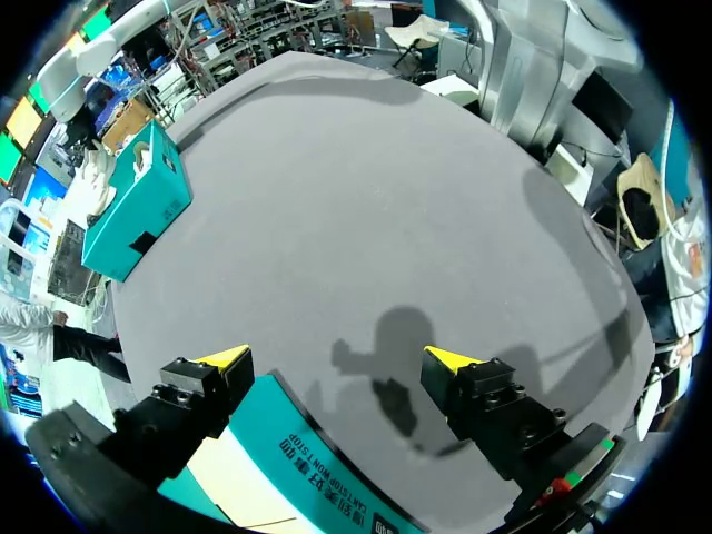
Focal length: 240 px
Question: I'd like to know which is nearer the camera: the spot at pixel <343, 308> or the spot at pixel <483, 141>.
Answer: Should be the spot at pixel <343, 308>.

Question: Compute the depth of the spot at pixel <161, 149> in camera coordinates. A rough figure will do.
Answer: I'd estimate 38 cm.

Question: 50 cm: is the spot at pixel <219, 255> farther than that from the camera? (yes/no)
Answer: no

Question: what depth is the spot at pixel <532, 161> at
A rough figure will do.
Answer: The camera is 34 cm from the spot at pixel <532, 161>.

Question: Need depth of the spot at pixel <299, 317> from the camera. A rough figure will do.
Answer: It's roughly 31 cm from the lens.

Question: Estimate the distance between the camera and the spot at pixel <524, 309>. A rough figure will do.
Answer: The spot at pixel <524, 309> sits about 26 cm away.

